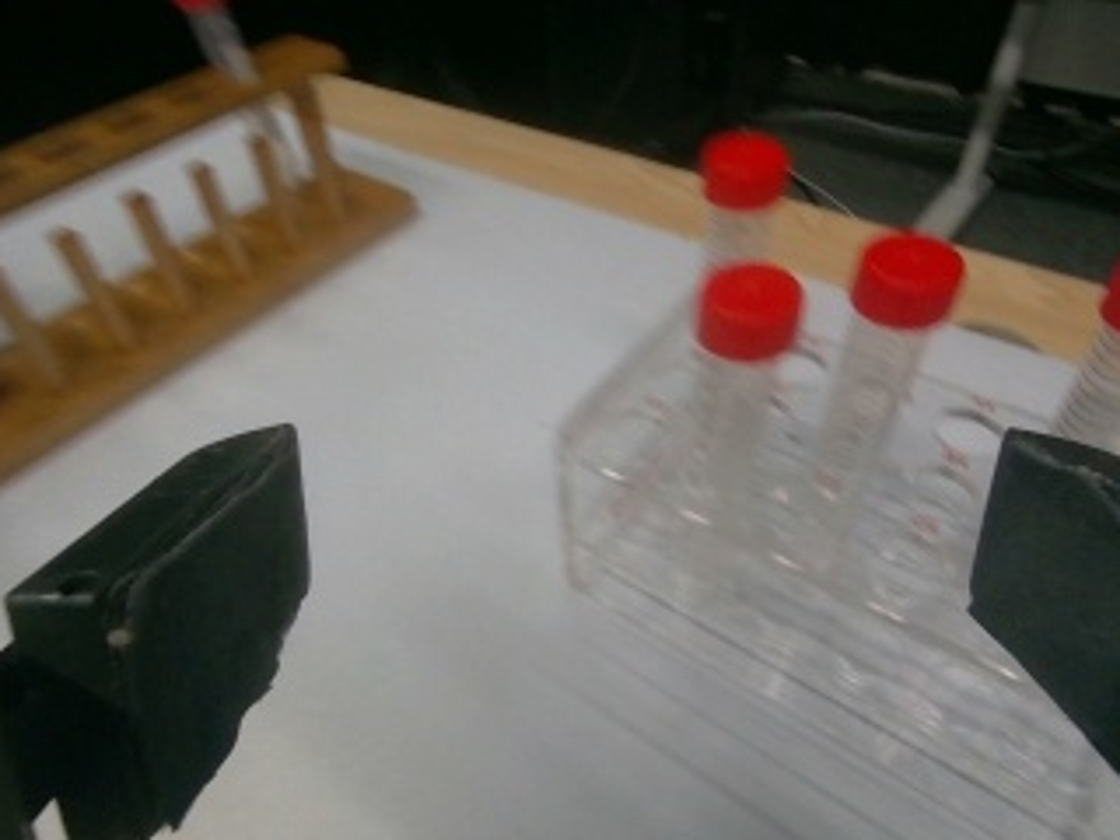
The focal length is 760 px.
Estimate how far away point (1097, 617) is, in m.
0.071
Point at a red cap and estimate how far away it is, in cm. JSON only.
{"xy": [750, 288], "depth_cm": 14.8}
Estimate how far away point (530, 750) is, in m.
0.214
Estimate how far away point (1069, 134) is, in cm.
166.7
